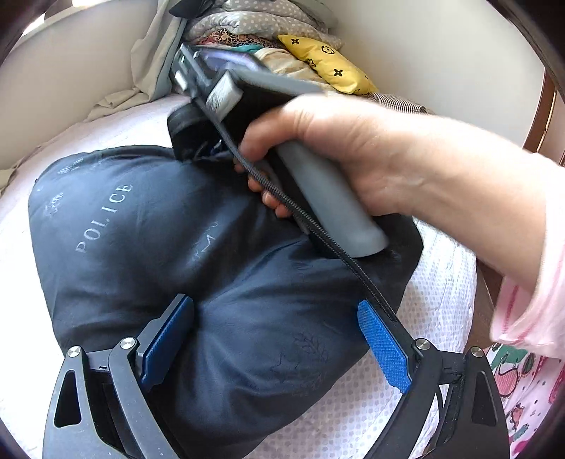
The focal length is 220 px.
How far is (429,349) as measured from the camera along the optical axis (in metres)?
0.061

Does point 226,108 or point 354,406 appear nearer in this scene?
point 226,108

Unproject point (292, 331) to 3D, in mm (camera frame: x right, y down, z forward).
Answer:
(7, 42, 93)

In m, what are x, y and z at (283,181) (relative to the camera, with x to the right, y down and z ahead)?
(0.004, -0.033, 0.121)

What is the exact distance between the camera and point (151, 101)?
52.5cm

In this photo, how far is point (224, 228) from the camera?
122mm

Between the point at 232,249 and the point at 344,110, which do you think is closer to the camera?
the point at 344,110

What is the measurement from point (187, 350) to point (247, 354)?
0.033 meters

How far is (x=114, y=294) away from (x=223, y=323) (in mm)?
61

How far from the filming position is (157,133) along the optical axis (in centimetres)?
35.0

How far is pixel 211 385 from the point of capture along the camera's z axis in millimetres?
78

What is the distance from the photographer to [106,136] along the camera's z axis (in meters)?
0.367

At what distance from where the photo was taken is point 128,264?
9.8cm

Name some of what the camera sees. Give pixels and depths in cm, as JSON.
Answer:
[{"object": "dark jacket", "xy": [219, 290], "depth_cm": 11.4}]

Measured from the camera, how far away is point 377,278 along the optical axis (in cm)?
10.8

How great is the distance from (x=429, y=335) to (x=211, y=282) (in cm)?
19.5

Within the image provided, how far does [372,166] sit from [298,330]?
0.275ft
